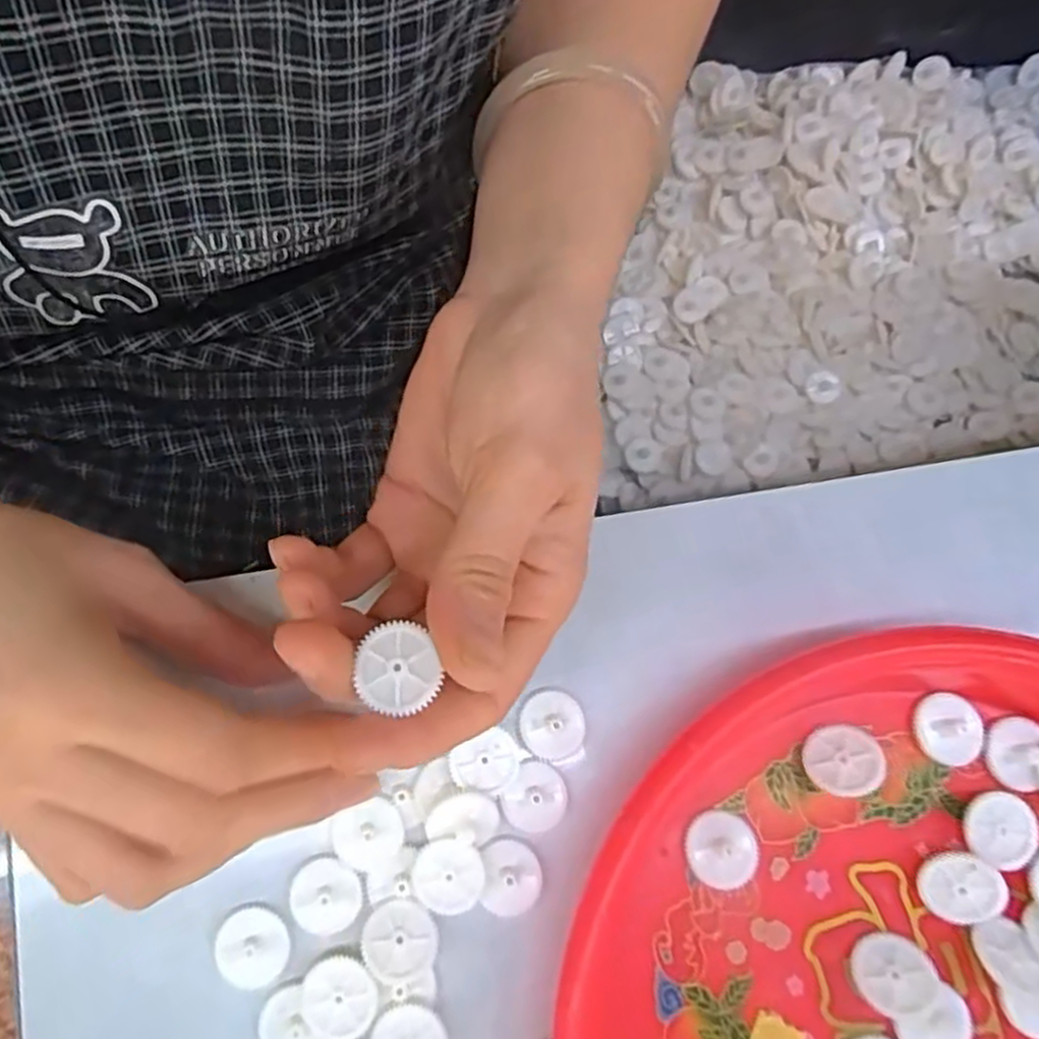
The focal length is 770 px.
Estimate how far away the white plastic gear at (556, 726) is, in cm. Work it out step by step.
Edge pixels: (554, 689), (555, 765)
Physical span ≈ 2.4 cm
Apparent span = √((555 - 554)² + (765 - 689)²) = 76 px
Distance = focal length × physical span / apparent span = 770 × 2.4 / 76 = 24.3 cm
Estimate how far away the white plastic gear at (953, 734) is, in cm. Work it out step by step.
Edge pixels: (949, 693), (949, 767)
Physical span ≈ 2.4 cm
Apparent span = 767 - 693 = 74 px
Distance = focal length × physical span / apparent span = 770 × 2.4 / 74 = 25.0 cm
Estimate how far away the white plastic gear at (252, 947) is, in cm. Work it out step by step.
Edge pixels: (252, 905), (252, 991)
Physical span ≈ 2.5 cm
Apparent span = 991 - 905 = 86 px
Distance = focal length × physical span / apparent span = 770 × 2.5 / 86 = 22.4 cm
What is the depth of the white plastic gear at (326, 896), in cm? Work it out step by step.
Edge pixels: (325, 855), (325, 937)
Physical span ≈ 2.4 cm
Apparent span = 937 - 855 = 82 px
Distance = focal length × physical span / apparent span = 770 × 2.4 / 82 = 22.5 cm
